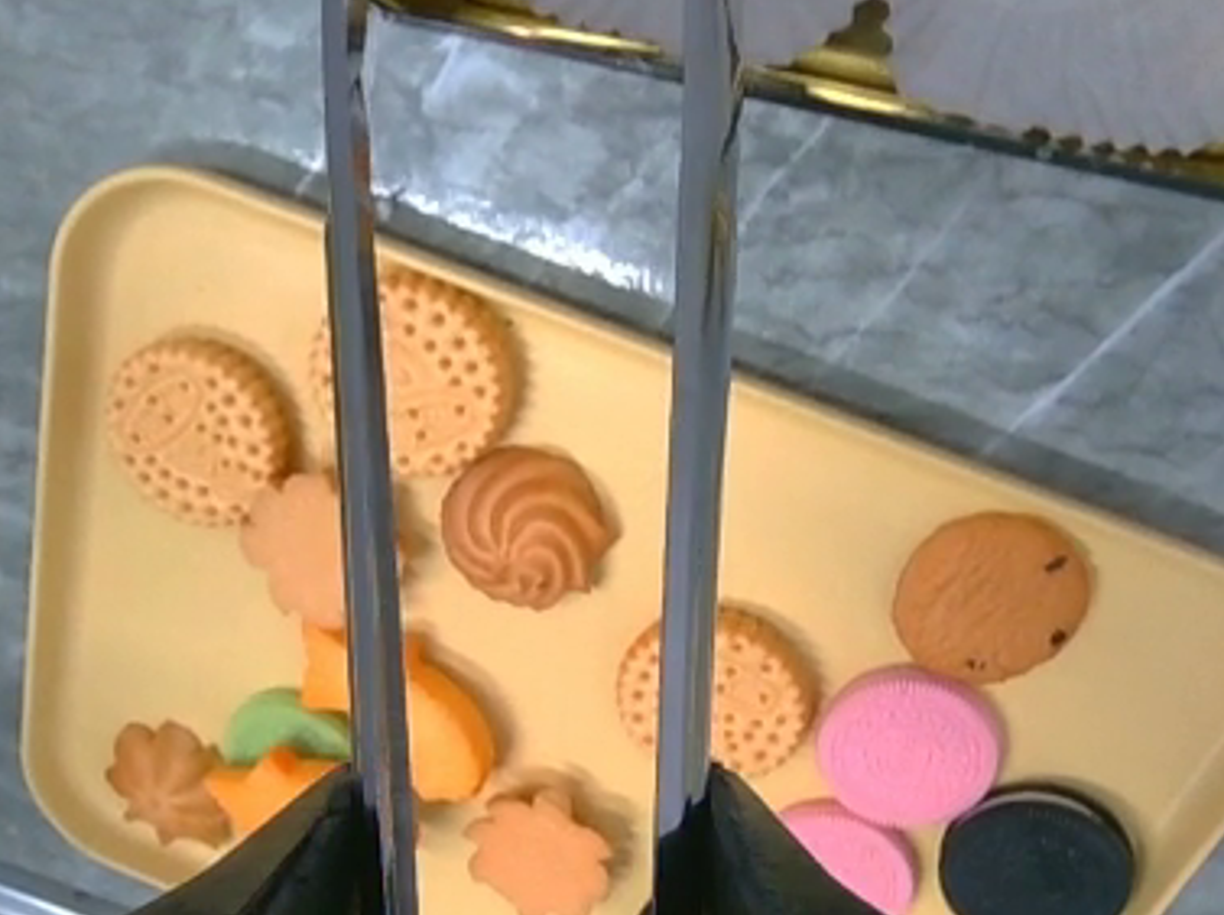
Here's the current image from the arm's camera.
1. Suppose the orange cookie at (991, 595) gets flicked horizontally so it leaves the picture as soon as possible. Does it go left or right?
right
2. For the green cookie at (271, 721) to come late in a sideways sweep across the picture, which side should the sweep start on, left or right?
right
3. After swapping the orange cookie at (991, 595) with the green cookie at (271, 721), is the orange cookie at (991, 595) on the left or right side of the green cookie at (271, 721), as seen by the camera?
left
